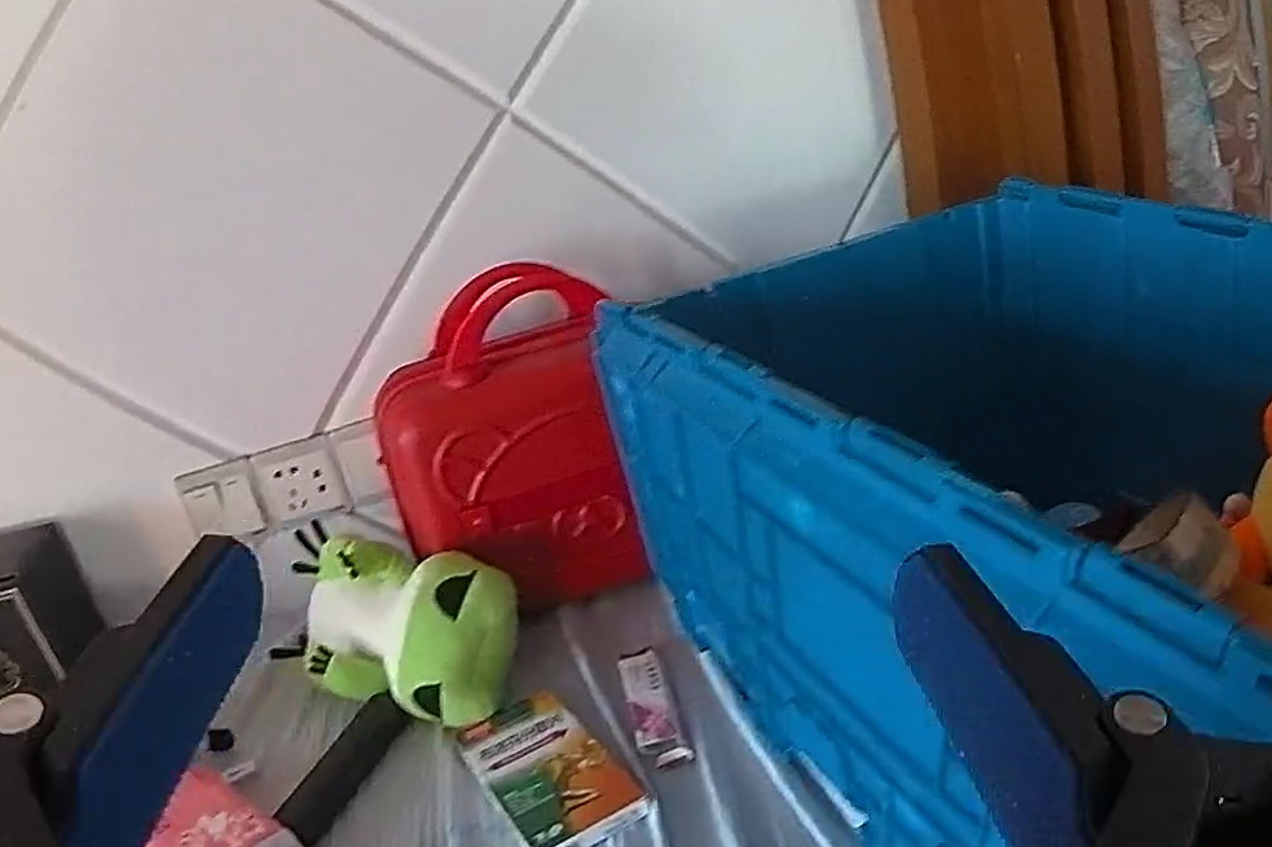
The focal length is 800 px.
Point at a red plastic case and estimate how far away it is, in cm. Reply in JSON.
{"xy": [497, 446], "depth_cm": 62.7}
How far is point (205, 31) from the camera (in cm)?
63.2
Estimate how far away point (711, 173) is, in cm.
82.9
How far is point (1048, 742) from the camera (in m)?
0.06
